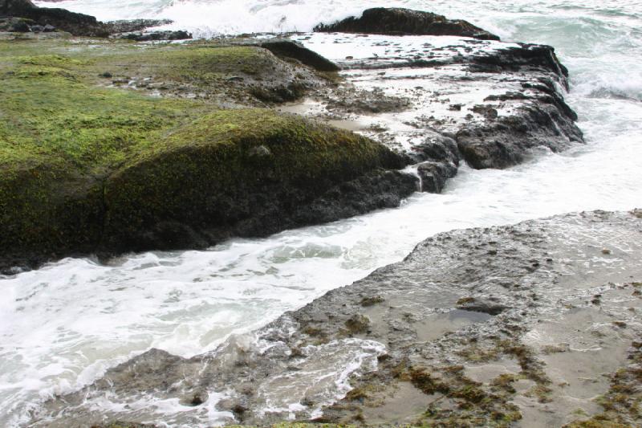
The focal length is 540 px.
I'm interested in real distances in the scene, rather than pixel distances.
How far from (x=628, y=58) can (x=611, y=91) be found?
561 cm

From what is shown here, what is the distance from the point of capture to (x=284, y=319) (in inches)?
204

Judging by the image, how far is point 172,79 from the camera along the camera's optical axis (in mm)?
11750

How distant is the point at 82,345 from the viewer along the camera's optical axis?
194 inches

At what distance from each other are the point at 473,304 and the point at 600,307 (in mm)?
1099

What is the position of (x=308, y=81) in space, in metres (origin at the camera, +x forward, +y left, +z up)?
(13.07, 0.30, 3.20)

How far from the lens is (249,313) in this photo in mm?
5469

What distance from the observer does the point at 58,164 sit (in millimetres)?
7125

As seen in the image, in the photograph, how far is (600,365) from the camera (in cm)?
397

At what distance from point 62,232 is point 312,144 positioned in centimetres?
371

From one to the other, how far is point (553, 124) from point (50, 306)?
11171 mm

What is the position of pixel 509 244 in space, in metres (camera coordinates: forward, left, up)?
(6.40, -2.23, -0.36)

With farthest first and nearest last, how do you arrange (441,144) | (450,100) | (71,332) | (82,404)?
(450,100)
(441,144)
(71,332)
(82,404)

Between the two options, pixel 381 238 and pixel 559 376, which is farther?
pixel 381 238

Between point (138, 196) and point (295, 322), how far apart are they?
10.2 feet

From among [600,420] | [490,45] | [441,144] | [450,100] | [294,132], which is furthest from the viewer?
[490,45]

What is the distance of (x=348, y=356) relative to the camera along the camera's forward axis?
4.47 m

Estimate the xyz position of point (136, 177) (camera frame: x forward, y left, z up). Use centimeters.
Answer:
(713, 244, 49)

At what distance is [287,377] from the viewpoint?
425 cm

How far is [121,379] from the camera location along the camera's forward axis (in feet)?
14.5

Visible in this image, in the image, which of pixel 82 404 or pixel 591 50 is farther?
pixel 591 50

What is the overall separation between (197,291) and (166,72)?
304 inches

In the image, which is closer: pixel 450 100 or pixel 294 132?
pixel 294 132
